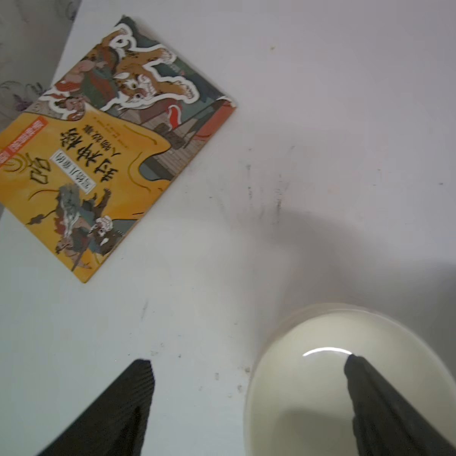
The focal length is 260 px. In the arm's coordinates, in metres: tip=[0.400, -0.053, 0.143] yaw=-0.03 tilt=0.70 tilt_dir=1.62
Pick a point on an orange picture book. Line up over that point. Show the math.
Orange picture book: at (93, 151)
Going straight down, the gripper lands at: (260, 321)
Error right in the image ≈ -0.173 m
Error up in the image ≈ 0.160 m
Image right, in the arm's axes = (cos(yaw), sin(yaw)) = (cos(-0.03), sin(-0.03)) = (1.000, -0.030)
Image up, in the arm's axes = (-sin(yaw), cos(yaw)) = (0.030, 1.000)
Move = error right × image right + error up × image up = -0.173 × (1.000, -0.030) + 0.160 × (0.030, 1.000) = (-0.168, 0.165) m
New position = tip + move = (0.400, -0.053) + (-0.168, 0.165) = (0.232, 0.112) m
Length of the move = √((-0.168)² + 0.165²) = 0.235 m
Lined up already (within 0.02 m)? 0.235 ≥ 0.02, so no
